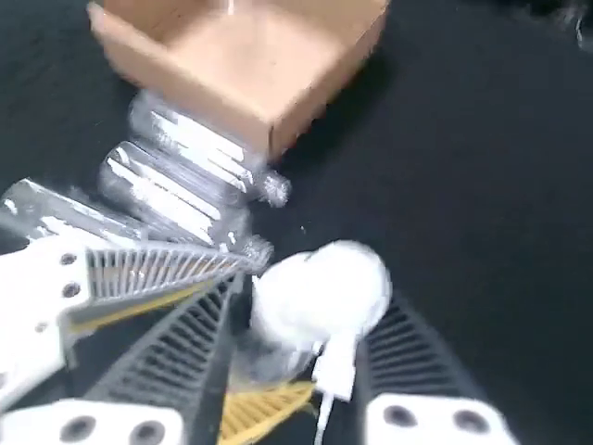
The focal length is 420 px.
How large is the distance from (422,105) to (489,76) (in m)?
0.061

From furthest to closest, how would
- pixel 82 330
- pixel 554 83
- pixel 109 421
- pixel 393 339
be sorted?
pixel 554 83 → pixel 82 330 → pixel 393 339 → pixel 109 421

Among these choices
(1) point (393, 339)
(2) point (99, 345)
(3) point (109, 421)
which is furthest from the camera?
(2) point (99, 345)

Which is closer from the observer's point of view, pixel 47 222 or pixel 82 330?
pixel 82 330

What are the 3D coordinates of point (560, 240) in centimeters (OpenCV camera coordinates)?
(17.2, 1.5, 26.9)

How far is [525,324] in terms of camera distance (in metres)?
0.248

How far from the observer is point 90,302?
0.448 feet

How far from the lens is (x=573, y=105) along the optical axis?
31.2cm

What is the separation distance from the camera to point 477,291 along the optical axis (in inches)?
10.02

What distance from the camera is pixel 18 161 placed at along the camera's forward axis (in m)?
0.278

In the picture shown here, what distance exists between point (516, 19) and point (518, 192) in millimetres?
162

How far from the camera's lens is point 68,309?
133 mm

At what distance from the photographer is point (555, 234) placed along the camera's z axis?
0.888 feet

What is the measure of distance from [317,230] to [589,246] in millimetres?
174

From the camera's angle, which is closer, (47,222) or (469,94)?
(47,222)

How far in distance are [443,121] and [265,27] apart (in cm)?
15.4

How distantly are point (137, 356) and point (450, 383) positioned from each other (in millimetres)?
65

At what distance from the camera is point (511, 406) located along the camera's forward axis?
23.0 cm

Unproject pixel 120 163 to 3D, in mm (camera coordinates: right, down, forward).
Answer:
(-111, -35, 275)

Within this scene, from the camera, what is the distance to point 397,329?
10.1 cm

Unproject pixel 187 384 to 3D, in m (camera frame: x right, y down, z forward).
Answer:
(-0.020, 0.033, 0.082)

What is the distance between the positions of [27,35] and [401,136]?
29.4 cm

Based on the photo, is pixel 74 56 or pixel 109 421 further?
pixel 74 56
